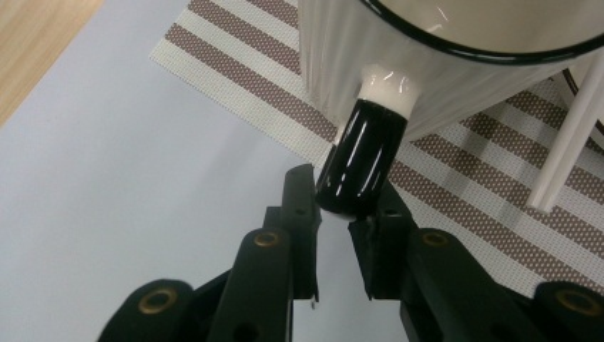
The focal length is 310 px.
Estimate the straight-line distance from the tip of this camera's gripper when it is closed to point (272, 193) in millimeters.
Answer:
55

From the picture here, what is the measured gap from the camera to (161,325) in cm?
5.1

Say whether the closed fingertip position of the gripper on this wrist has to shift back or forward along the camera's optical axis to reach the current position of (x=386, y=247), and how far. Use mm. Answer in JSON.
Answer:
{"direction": "back", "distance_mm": 38}

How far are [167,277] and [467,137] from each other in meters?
0.171

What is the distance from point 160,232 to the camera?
6.45 inches

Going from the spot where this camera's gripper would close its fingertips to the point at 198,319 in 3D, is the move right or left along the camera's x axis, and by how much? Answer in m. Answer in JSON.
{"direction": "left", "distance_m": 0.030}

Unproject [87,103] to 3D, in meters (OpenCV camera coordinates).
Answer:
(-0.126, -0.040, 0.180)

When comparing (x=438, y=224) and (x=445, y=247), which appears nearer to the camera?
(x=445, y=247)

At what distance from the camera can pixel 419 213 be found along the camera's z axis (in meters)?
0.154

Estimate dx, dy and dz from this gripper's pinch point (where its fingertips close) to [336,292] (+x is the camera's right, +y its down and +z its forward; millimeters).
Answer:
(7, 52, 38)

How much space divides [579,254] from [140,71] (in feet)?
0.815

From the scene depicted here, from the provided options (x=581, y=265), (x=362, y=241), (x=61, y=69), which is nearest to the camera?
(x=362, y=241)

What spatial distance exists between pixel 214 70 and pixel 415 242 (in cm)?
15.0

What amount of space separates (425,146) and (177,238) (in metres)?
0.138

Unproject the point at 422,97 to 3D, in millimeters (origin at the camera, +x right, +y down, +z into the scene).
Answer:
(34, -21, 87)

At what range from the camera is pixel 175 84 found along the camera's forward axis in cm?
17.7

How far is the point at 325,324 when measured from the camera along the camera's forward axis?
150 mm

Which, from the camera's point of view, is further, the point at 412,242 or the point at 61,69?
the point at 61,69

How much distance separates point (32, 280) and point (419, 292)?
20.0 cm

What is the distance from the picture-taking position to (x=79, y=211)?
170mm

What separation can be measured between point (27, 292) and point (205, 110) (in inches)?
5.36

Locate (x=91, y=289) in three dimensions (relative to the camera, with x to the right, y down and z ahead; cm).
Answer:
(-11.1, 6.3, 16.2)

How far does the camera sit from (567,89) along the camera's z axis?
0.131 meters

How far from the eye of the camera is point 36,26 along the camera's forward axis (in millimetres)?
194

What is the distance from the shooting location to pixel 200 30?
18.1 centimetres

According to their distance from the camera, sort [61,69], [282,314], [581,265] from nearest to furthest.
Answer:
[282,314] < [581,265] < [61,69]

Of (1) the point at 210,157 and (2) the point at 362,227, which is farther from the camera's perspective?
(1) the point at 210,157
